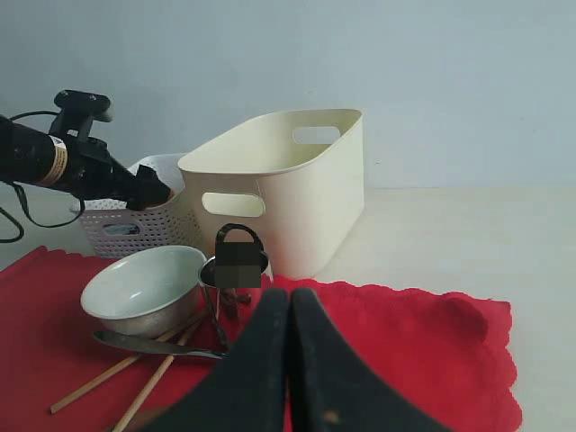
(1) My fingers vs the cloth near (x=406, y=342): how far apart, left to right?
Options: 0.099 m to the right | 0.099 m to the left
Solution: 0.099 m to the right
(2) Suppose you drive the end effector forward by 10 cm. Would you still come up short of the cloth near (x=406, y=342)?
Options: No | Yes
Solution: Yes
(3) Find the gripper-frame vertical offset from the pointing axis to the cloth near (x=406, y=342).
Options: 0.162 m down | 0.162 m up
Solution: 0.162 m down
